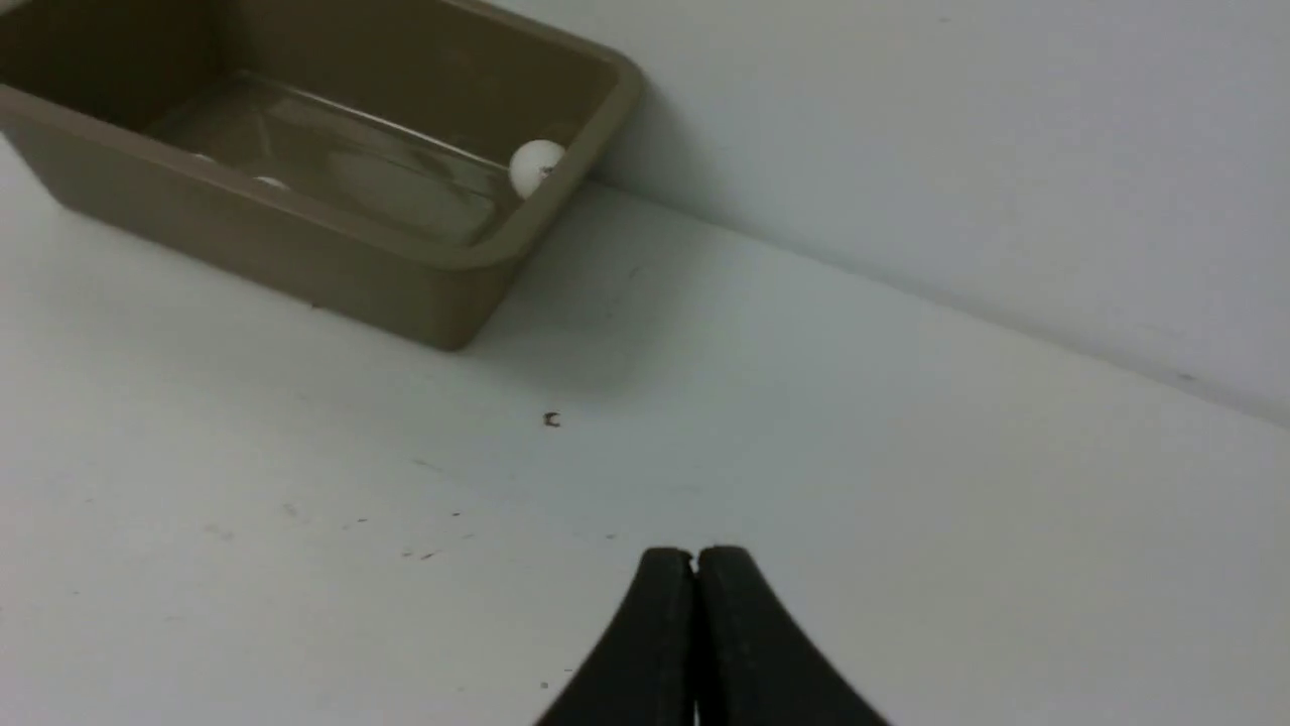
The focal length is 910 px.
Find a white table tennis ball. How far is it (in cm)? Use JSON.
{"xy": [539, 149], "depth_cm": 55.5}
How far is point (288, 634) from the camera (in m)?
0.36
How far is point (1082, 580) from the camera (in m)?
0.46
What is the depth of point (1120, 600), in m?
0.45
